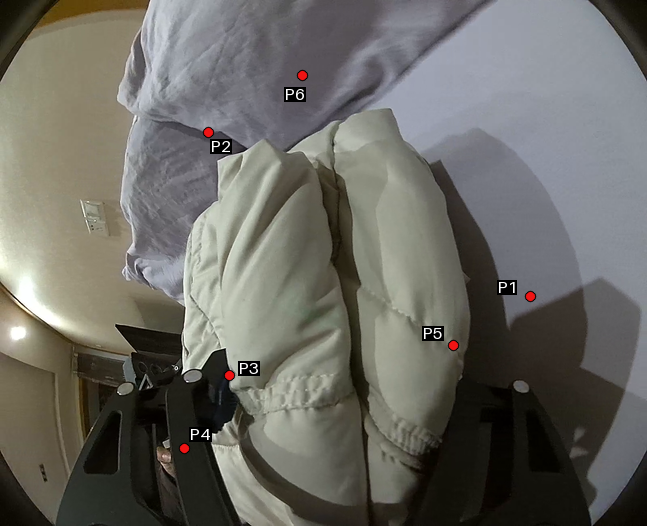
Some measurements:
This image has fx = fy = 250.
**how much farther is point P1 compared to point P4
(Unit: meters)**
0.053

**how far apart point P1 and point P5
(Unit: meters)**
0.077

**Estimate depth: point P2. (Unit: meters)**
0.309

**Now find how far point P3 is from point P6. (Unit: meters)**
0.259

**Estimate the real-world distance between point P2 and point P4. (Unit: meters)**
0.384

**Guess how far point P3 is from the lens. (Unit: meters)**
0.081

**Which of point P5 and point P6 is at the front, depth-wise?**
point P5

